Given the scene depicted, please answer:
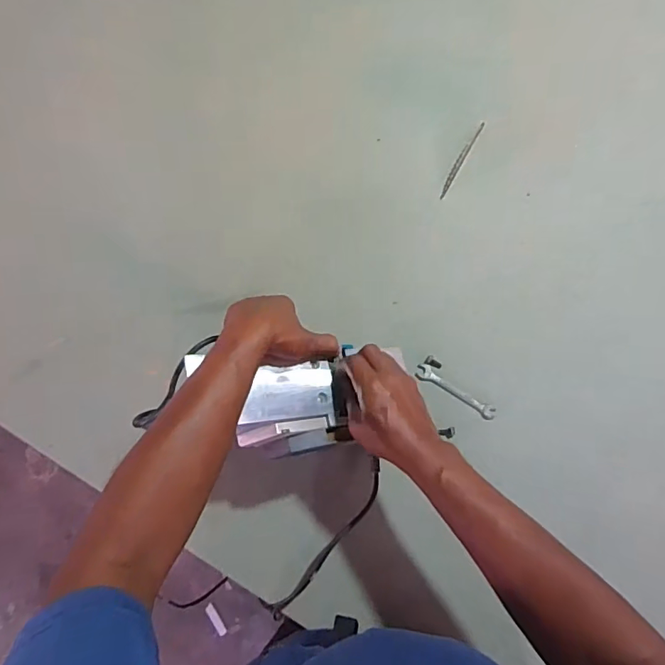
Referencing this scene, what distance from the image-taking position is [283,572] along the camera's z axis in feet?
2.127

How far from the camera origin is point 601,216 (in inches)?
29.93

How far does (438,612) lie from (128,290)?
664mm

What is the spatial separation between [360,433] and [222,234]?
15.19 inches

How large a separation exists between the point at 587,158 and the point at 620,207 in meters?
0.092

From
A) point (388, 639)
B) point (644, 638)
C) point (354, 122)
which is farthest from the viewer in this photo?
point (354, 122)

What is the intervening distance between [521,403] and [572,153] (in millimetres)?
399

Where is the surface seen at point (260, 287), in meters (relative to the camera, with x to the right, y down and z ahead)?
(-0.107, -0.067, 0.769)

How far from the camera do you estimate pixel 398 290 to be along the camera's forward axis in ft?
2.439

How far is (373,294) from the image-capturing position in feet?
2.447

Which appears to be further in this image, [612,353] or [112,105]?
[112,105]

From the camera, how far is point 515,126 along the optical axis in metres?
0.805

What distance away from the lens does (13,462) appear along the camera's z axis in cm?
164.0

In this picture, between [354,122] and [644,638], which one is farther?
[354,122]

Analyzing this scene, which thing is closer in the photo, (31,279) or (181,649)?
(31,279)

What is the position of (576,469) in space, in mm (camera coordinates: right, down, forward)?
(315, 177, 668)

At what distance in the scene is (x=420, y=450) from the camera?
501mm

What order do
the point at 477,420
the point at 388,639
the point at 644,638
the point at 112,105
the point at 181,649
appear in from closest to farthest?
the point at 644,638 → the point at 388,639 → the point at 477,420 → the point at 112,105 → the point at 181,649

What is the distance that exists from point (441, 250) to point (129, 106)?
1.801 ft

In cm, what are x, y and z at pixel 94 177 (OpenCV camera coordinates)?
(-37.9, -24.7, 82.5)

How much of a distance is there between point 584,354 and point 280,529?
46.9 centimetres

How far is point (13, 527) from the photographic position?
156.4cm

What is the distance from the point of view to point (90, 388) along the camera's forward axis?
2.735ft
